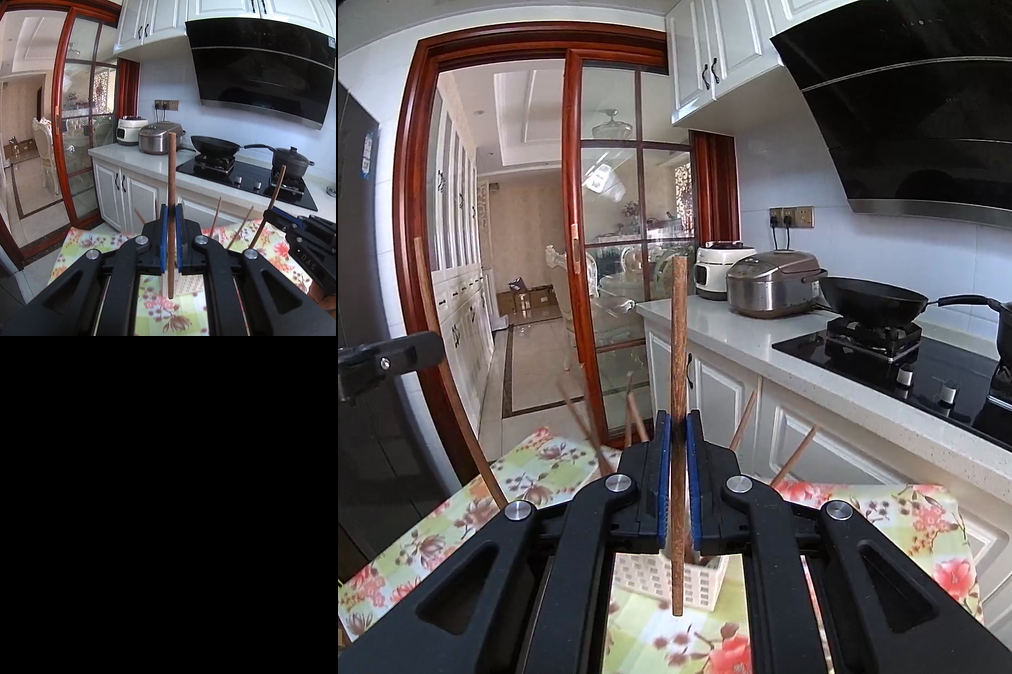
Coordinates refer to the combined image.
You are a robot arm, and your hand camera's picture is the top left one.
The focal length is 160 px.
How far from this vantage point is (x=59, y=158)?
1.086 metres

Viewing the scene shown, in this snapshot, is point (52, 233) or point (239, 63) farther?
point (52, 233)

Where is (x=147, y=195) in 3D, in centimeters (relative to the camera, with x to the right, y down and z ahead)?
(-12.3, 16.9, 96.1)

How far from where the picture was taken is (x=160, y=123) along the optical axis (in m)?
1.140

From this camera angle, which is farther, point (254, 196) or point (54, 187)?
point (54, 187)

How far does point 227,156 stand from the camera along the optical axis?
0.854 meters

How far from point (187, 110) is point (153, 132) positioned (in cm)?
41.3

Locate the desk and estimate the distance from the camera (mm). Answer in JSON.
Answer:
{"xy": [100, 243], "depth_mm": 458}

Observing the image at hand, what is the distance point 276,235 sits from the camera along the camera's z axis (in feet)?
1.634

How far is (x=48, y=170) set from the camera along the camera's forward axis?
211.3 cm

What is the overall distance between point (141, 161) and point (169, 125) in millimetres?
356

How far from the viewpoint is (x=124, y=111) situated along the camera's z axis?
154.5cm

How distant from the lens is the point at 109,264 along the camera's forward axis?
6.6cm

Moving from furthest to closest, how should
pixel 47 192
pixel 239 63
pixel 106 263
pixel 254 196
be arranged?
pixel 47 192, pixel 239 63, pixel 254 196, pixel 106 263

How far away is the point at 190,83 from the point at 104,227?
5.225ft

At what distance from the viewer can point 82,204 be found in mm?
1418

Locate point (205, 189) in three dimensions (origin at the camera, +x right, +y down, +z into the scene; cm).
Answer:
(16.9, 9.6, 69.7)

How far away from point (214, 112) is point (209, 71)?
1.178 feet

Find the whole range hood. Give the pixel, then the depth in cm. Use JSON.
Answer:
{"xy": [262, 69], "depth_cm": 67.2}
